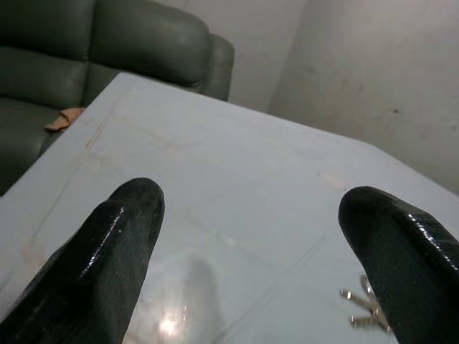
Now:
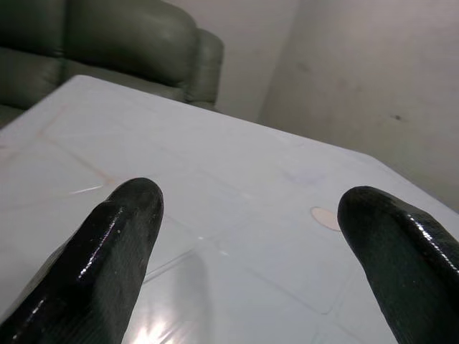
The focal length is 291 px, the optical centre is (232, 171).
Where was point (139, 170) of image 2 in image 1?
[182, 141]
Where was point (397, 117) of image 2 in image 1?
[395, 111]
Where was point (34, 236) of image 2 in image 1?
[126, 172]
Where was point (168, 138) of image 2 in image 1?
[199, 122]
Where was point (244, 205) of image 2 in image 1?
[266, 169]
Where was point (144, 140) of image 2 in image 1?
[181, 122]
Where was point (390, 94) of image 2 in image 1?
[390, 90]
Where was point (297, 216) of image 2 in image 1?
[308, 179]
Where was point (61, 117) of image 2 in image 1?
[115, 103]
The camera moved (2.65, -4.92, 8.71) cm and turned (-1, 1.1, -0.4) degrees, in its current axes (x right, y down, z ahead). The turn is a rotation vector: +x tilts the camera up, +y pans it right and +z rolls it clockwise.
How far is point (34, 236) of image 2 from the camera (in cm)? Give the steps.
In image 1: (126, 172)
Lens distortion: small
With the camera's turn undone = (126, 172) rotated by (1, -1.1, 0.4) degrees = (120, 166)
Parallax in x = 120 - 34 = 86 px
Pixels from centre = 120 - 232 = -112 px
Depth = (focal length × move right - pixels from centre × move ahead) / parallax = (291 × 2.65 - (-112) × 8.71) / 86 = (771.15 - (-975.52)) / 86 = 1746.67 / 86 = 20.3 cm
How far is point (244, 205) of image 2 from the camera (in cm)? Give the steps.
In image 1: (266, 169)
Lens distortion: small
With the camera's turn undone = (266, 169) rotated by (1, -1.1, 0.4) degrees = (260, 164)
Parallax in y = 164 - 205 = -41 px
Pixels from centre = 164 - 171 = -7 px
Depth = (focal length × move down - pixels from centre × move ahead) / parallax = (291 × (-4.92) - (-7) × 8.71) / (-41) = (-1431.72 - (-60.97)) / (-41) = -1370.75 / (-41) = 33.4 cm
